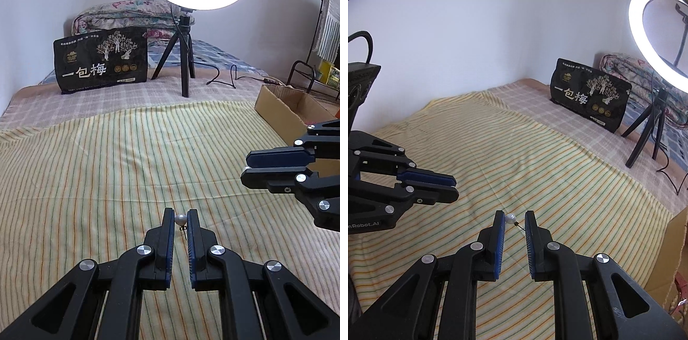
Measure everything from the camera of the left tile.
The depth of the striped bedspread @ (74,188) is twenty centimetres.
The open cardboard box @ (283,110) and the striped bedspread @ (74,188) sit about thirty-five centimetres from each other.
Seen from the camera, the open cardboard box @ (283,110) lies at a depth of twenty-seven centimetres.
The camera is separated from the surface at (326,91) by one hundred seventy-nine centimetres.
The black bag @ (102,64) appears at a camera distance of thirty-seven centimetres.
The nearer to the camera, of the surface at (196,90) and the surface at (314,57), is the surface at (196,90).
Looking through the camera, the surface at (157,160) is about twenty-four centimetres away.
